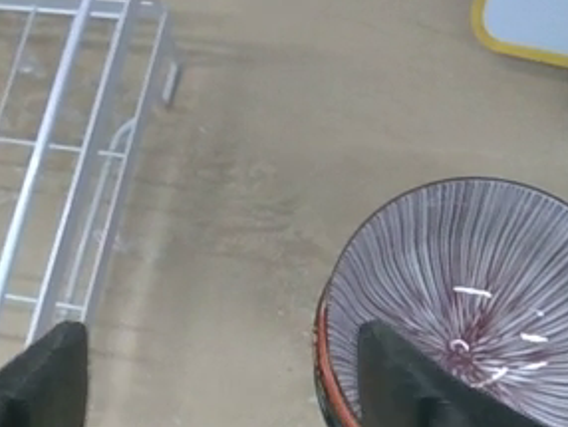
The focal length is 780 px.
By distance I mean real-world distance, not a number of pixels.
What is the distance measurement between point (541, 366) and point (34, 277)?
0.274m

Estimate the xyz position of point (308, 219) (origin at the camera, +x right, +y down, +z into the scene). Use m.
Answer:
(0.013, 0.004, 0.438)

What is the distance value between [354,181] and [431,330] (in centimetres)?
15.2

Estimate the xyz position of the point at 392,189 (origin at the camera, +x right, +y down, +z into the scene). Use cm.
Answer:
(6.0, -1.3, 44.3)

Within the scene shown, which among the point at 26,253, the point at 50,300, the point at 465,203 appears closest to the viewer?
the point at 465,203

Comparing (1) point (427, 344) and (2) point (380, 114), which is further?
(2) point (380, 114)

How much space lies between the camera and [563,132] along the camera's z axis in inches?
17.70

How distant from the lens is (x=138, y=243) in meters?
0.438

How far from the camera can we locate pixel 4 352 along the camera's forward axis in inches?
16.44

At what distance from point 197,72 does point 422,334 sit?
9.47 inches

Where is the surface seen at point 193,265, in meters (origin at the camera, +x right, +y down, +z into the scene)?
(-0.051, 0.029, 0.431)

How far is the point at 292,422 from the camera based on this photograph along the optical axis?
0.398 meters

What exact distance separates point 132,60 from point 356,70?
13.8cm

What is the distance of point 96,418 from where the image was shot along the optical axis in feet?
1.321

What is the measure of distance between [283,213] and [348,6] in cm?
14.1

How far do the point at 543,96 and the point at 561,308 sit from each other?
19.1 centimetres

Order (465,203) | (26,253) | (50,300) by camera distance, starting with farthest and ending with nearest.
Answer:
(26,253), (50,300), (465,203)

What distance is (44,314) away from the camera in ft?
1.040

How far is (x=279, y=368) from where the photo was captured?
408 mm

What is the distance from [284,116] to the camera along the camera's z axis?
0.462m

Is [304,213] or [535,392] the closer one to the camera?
[535,392]

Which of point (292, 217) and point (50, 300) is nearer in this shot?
point (50, 300)

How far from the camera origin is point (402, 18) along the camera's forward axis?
483 mm
